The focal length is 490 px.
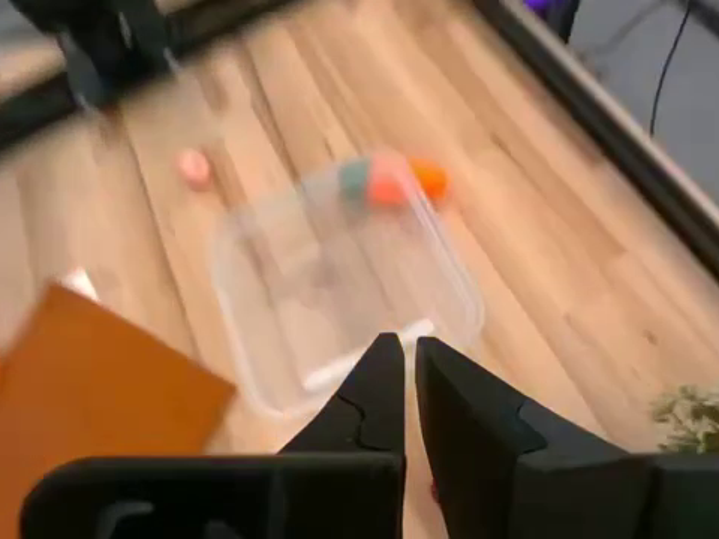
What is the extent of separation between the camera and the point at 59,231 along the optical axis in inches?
19.49

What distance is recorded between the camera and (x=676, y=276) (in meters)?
0.37

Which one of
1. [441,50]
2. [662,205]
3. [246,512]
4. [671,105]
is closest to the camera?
[246,512]

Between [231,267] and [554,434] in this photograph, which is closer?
[554,434]

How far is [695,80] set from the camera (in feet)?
4.93

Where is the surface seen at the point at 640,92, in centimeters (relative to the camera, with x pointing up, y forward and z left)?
(54.7, 149.9, -86.5)

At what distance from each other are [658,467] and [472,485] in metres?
0.04

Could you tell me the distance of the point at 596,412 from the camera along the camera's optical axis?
0.34 m

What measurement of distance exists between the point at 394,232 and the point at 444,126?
11.8 cm

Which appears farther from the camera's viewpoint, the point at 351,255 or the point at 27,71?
the point at 27,71

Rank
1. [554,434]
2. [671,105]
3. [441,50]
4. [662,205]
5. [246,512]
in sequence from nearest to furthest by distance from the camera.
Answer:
[246,512], [554,434], [662,205], [441,50], [671,105]

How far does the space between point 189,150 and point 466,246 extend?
0.995 feet

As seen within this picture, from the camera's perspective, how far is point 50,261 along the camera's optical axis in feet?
1.58

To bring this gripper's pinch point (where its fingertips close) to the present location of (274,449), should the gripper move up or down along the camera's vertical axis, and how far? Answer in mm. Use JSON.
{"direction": "down", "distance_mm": 121}

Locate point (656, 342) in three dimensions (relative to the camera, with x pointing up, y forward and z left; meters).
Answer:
(-0.053, 0.353, -0.216)

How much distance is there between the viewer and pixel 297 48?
533 mm

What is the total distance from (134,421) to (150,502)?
0.41m

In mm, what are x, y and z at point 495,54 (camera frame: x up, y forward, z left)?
(212, 480, -134)

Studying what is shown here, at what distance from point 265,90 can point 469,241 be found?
0.908ft

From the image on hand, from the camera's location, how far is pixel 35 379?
0.43 meters

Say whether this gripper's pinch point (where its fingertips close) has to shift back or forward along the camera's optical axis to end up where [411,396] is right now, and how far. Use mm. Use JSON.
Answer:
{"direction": "back", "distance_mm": 34}

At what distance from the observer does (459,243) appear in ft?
1.35

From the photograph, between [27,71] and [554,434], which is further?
[27,71]

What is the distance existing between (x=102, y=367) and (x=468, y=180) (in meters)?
0.36

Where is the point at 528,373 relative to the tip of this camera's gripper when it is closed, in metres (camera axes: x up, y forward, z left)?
(-0.058, 0.251, -0.116)

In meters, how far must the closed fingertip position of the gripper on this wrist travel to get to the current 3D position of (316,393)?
0.29

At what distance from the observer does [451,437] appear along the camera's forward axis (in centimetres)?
7.7
